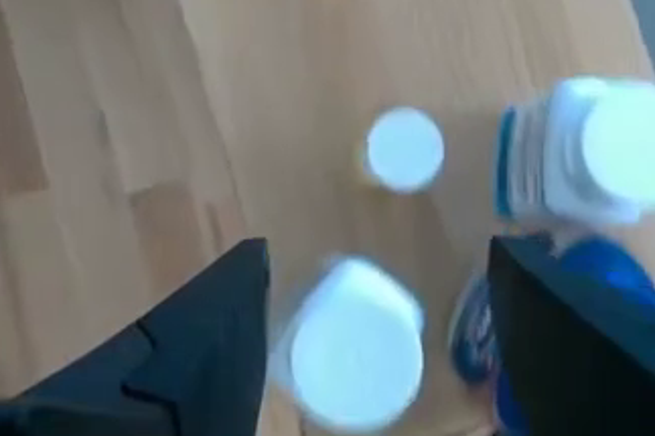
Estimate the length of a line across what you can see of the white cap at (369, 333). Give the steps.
Real size: about 4.8 cm
Endpoints: (306, 418), (405, 287)
Size in the image = sqrt((405 - 306)^2 + (418 - 287)^2) = 164 px
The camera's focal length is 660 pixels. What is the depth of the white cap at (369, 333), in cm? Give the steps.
Distance = focal length * real size / size in the image = 660 * 4.8 / 164 = 19.3 cm
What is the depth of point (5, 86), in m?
0.41
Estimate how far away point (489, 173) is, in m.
0.28
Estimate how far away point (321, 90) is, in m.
0.28
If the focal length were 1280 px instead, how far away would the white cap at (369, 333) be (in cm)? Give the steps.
Distance = focal length * real size / size in the image = 1280 * 4.8 / 164 = 37.5 cm
